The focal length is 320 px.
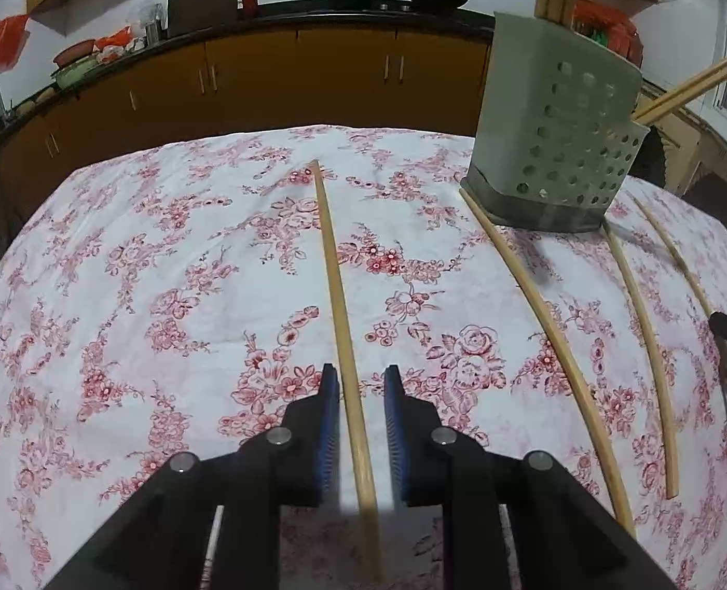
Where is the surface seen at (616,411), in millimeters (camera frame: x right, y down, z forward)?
(131, 60, 118)

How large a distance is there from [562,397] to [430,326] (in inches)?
2.97

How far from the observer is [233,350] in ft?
0.444

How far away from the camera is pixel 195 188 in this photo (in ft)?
0.729

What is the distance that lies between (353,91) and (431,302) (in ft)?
4.126

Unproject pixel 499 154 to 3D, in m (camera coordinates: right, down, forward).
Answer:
(0.088, -0.091, 0.178)

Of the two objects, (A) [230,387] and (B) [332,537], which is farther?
(A) [230,387]

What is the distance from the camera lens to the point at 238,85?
102.4 centimetres

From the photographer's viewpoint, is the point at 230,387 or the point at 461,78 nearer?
the point at 230,387

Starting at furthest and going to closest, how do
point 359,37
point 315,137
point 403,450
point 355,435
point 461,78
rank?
point 461,78 → point 359,37 → point 315,137 → point 355,435 → point 403,450

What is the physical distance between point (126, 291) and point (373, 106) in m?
1.286

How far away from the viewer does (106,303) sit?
147 millimetres

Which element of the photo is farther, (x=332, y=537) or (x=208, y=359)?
(x=208, y=359)

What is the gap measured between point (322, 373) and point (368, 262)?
0.246ft

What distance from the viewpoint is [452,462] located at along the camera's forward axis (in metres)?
0.069

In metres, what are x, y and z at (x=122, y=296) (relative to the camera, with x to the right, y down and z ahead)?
(-0.144, 0.000, 0.151)

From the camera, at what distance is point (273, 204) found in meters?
0.207

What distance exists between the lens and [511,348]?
0.143 metres

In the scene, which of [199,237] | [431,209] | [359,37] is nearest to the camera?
[199,237]

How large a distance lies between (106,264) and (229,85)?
1.247 m

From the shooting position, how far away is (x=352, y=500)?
9.8 cm

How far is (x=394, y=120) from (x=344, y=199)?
1.220 meters

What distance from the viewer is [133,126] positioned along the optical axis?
105.3 cm
